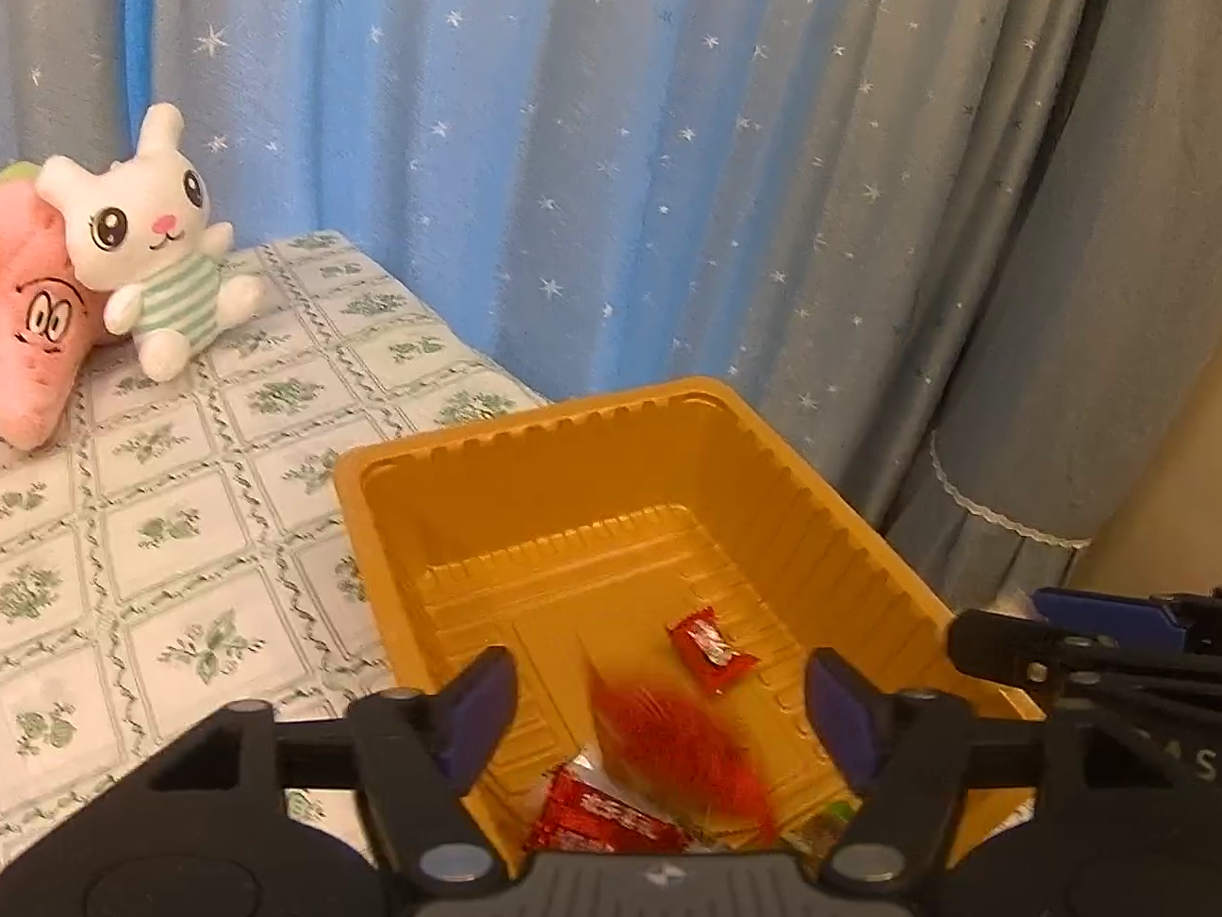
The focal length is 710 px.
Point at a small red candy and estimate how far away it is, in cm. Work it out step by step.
Location: (709, 640)
Edge pixels: (684, 617), (736, 681)
Span in pixels = sqrt((736 - 684)^2 + (681 - 617)^2) = 82 px
Actual span ≈ 3.8 cm
Depth = focal length * actual span / span in pixels = 710 * 3.8 / 82 = 32.9 cm
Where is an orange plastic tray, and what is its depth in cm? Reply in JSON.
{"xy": [540, 429], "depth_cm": 33.8}
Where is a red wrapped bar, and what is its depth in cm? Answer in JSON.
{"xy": [595, 822], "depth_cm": 22.2}
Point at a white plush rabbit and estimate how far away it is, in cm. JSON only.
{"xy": [152, 243], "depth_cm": 35.9}
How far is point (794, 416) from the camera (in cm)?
117.9
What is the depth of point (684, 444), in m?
0.387
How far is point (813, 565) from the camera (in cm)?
33.3
